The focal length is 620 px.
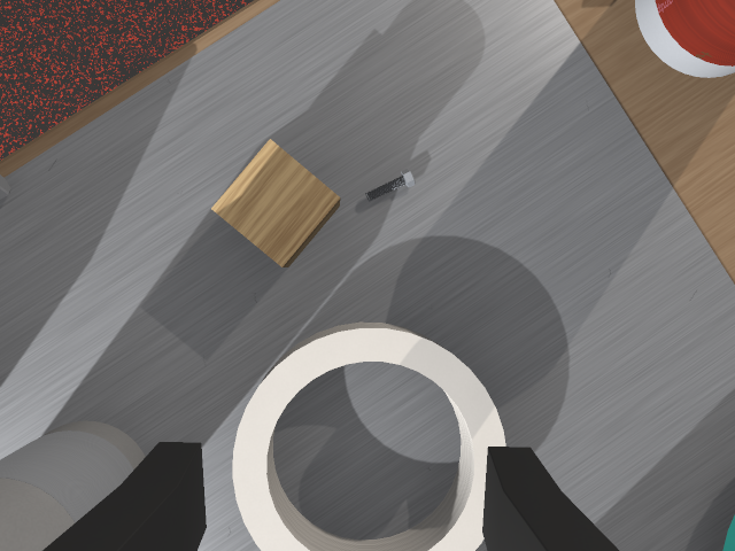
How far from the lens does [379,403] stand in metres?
0.25

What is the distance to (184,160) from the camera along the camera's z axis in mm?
244

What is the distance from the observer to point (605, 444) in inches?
10.04

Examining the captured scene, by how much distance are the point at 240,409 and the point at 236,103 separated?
0.12 metres

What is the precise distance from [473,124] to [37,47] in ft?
3.40

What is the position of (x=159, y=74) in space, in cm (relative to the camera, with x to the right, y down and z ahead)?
(-8.2, -7.9, 24.3)

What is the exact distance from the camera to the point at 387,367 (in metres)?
0.25

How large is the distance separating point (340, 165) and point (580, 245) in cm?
10.3

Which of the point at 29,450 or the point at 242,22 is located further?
the point at 242,22

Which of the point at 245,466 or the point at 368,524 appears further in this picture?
the point at 368,524

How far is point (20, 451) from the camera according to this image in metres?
0.20

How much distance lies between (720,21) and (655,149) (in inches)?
2.14

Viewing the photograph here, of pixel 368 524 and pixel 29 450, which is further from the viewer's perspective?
pixel 368 524

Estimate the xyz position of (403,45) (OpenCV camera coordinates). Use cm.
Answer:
(1.5, -9.2, 24.8)

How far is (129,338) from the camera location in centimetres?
24.3

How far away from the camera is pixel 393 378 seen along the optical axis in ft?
0.82

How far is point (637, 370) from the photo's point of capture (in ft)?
0.84
